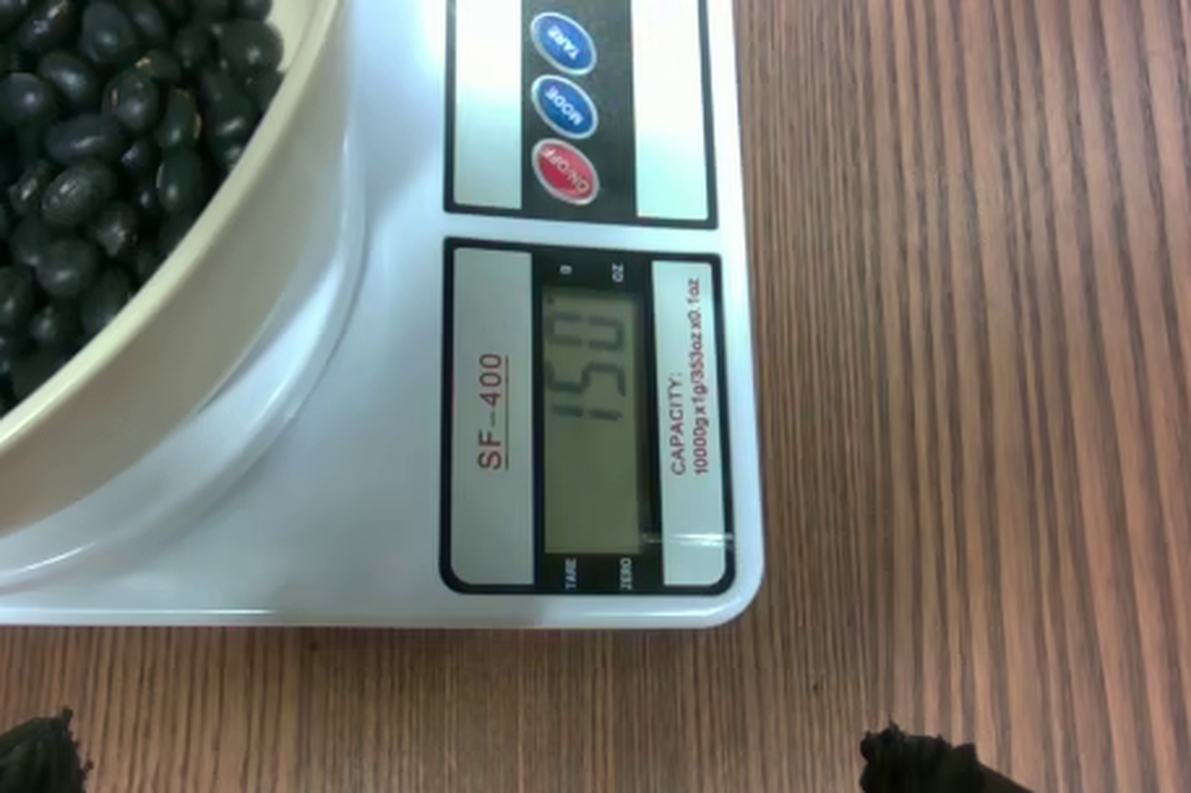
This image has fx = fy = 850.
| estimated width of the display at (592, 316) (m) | 0.02 |
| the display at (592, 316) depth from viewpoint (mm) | 165 |
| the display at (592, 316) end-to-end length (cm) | 5 |
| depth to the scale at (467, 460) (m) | 0.16 |
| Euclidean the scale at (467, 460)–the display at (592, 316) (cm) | 4 |
